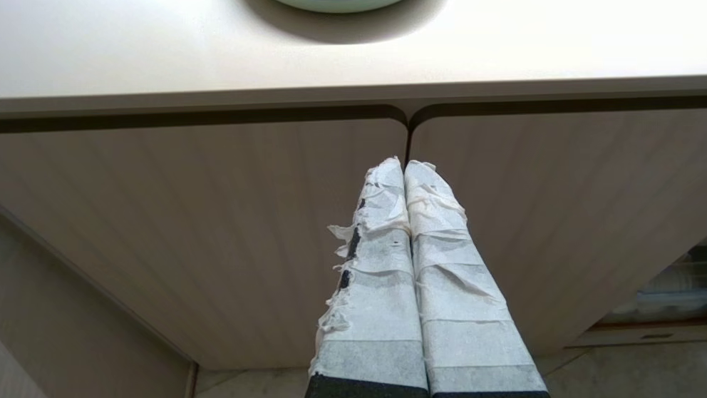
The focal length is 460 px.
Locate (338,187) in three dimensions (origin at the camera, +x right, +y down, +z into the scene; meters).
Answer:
(-0.015, -0.011, 0.463)

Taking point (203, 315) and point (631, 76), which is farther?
point (203, 315)

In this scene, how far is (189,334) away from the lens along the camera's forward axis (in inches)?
33.58

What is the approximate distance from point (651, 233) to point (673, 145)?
0.195 metres

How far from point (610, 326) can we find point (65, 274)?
43.41 inches

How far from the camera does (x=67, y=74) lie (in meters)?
0.367

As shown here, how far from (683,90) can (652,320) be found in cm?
88.3

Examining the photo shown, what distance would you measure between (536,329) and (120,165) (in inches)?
31.63

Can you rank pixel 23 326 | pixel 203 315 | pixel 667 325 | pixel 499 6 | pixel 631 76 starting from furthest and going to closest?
pixel 667 325, pixel 203 315, pixel 23 326, pixel 499 6, pixel 631 76

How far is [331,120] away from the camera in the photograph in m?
0.380

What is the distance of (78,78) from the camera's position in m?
0.364

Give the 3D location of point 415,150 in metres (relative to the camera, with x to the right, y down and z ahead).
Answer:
(0.056, -0.043, 0.417)

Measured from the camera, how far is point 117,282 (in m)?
0.645

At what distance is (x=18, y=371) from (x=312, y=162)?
0.453 meters

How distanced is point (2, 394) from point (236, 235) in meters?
0.324

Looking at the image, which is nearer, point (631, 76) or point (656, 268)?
point (631, 76)

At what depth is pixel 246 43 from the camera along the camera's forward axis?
38.0 cm

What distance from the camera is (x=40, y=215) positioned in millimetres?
493

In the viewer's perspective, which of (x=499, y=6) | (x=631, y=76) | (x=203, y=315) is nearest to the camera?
(x=631, y=76)

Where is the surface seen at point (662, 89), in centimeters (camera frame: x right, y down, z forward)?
(24.9, -8.8, 36.5)

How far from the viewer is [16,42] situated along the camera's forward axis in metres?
0.388

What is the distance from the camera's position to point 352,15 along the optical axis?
0.397 m

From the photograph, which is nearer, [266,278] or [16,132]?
[16,132]
